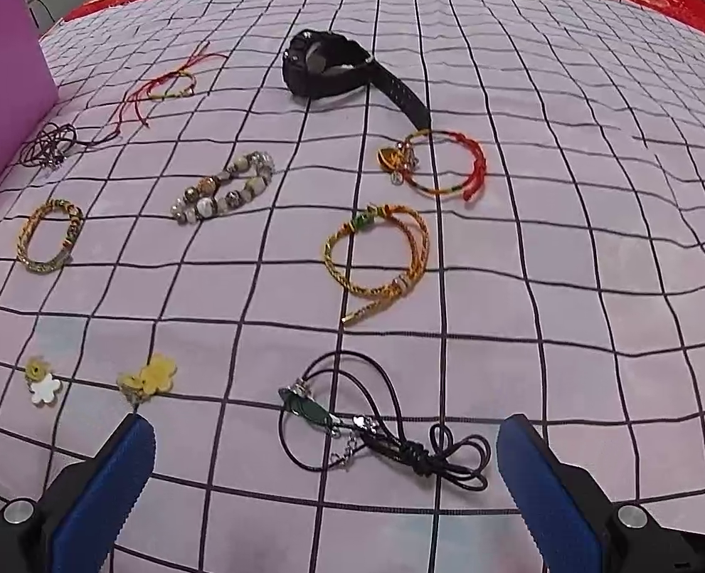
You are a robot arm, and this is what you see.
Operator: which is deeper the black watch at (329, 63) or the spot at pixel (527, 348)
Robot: the black watch at (329, 63)
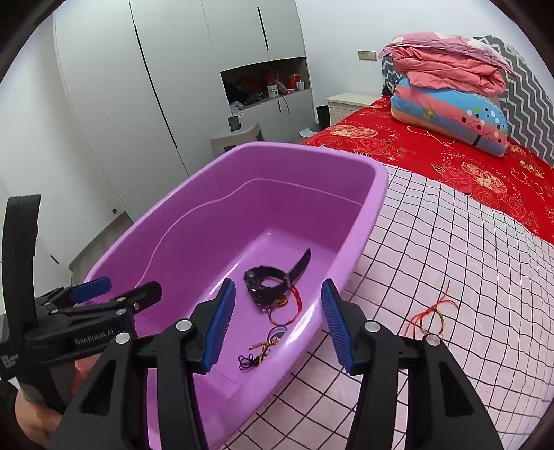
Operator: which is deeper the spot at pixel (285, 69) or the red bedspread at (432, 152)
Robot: the spot at pixel (285, 69)
